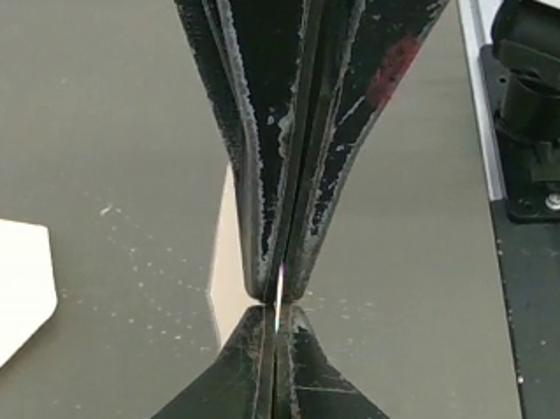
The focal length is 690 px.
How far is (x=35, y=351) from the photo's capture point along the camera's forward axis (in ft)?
1.61

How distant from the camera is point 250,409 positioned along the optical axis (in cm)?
8.6

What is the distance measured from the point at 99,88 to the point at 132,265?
21.0 cm

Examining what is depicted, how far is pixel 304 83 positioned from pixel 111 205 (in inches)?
18.76

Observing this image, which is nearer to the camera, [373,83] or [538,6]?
[373,83]

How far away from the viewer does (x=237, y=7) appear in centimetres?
10.5

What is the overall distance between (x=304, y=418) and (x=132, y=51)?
0.65 m

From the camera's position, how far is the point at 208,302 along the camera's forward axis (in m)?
0.51

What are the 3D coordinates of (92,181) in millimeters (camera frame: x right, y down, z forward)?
(-161, -24, 587)

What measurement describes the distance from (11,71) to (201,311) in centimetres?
34.5

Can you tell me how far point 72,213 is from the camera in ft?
1.86

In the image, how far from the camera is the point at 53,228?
22.00 inches

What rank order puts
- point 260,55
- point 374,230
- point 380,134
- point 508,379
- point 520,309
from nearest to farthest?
point 260,55 < point 508,379 < point 520,309 < point 374,230 < point 380,134

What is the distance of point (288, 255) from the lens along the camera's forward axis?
0.14 m

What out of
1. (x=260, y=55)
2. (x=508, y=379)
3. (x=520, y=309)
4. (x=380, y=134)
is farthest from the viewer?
(x=380, y=134)

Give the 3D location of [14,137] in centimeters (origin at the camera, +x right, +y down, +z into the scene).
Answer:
(-24.2, -6.5, 62.4)

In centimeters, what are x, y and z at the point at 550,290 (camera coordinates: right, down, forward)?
(19.6, 5.9, 49.5)

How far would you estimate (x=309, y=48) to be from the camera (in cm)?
11.2

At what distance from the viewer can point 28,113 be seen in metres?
0.64

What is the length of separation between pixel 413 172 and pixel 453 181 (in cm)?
3.3

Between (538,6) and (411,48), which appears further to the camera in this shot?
(538,6)

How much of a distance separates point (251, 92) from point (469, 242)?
17.38 inches
